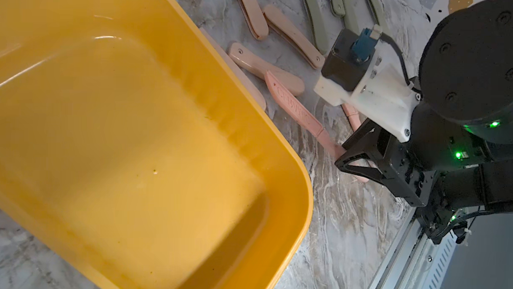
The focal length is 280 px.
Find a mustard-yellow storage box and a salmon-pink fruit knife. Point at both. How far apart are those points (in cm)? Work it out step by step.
Mustard-yellow storage box: at (95, 141), depth ~ 22.0 cm
Salmon-pink fruit knife: at (293, 111), depth ~ 31.5 cm
Offset in the image plane ~ 15.8 cm
Depth offset = 31.5 - 22.0 = 9.5 cm
Straight-line distance = sqrt(offset in the image plane**2 + depth offset**2) = sqrt(15.8**2 + 9.5**2) = 18.4 cm
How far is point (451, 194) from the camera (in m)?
0.490
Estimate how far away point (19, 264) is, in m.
0.190
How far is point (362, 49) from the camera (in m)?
0.214
